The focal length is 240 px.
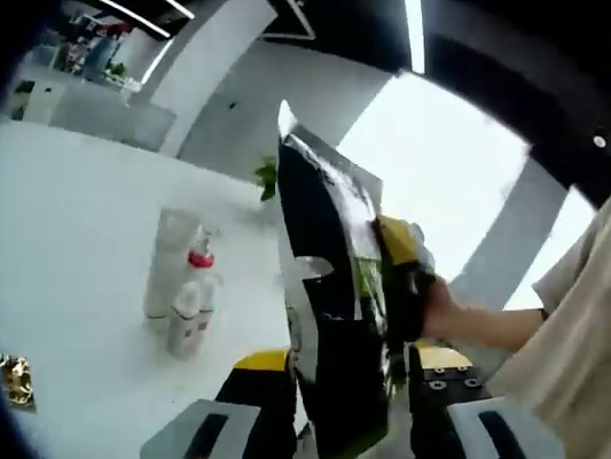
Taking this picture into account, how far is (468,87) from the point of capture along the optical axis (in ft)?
6.24

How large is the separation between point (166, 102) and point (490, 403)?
290.1 centimetres

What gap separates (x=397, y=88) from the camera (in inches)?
87.41

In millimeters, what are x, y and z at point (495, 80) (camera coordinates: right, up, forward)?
(1894, 1648, 1605)

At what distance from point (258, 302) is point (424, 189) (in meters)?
2.05

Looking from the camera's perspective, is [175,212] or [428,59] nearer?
[175,212]

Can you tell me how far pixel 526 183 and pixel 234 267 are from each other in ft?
8.52

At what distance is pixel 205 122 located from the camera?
2.99 m

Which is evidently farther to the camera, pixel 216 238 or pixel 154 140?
pixel 154 140

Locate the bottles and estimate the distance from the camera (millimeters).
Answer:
(180, 295), 249 millimeters

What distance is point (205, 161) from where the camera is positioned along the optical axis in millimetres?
3017

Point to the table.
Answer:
[57,226]

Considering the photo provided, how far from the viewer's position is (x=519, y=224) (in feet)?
5.34

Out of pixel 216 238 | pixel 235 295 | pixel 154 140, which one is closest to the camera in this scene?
pixel 235 295

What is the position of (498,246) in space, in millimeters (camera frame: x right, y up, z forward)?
(1753, -130, 1717)

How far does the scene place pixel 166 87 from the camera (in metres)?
1.90

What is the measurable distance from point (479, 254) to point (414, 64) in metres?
2.08

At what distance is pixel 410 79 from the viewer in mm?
2163

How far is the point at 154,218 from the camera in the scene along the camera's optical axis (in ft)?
1.75
